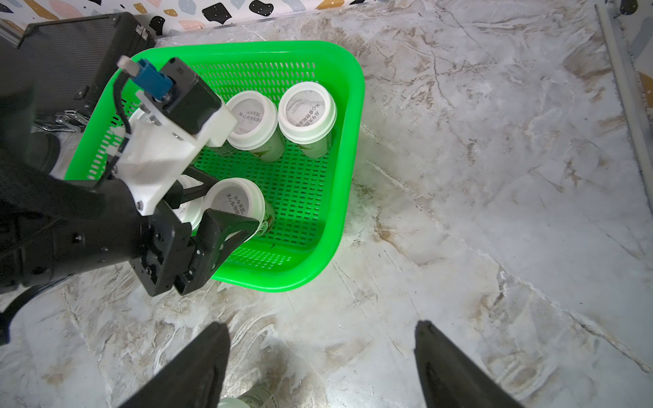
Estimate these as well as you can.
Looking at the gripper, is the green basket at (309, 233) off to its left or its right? It's left for the green basket at (309, 233).
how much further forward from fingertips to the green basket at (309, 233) Close to 0.197 meters.
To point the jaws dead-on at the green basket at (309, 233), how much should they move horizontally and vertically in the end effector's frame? You'd move 0.018 meters to the left and 0.084 meters down.
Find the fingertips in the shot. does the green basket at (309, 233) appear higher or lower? The green basket at (309, 233) is higher in the shot.
